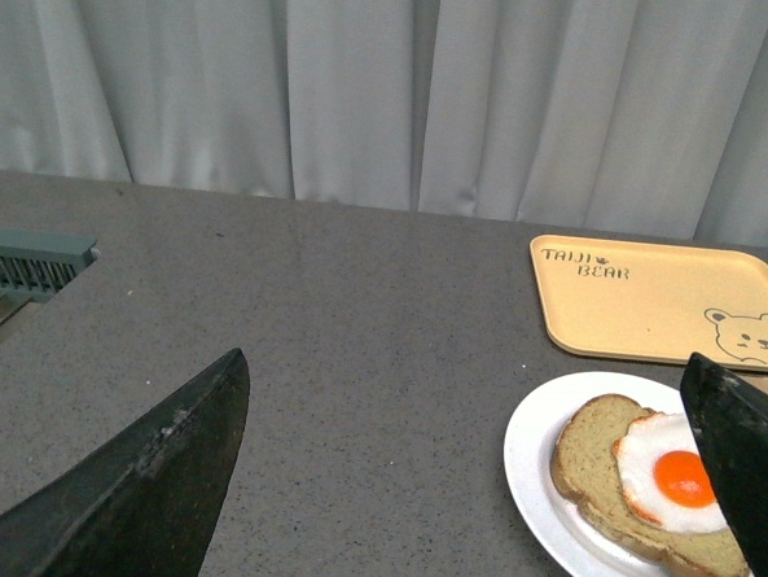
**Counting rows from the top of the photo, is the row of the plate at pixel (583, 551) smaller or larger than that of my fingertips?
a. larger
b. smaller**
a

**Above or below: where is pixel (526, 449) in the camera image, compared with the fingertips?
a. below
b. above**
a

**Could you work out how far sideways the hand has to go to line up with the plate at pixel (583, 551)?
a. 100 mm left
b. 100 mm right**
b

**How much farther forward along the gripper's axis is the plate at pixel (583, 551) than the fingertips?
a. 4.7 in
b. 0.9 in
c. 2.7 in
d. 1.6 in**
a

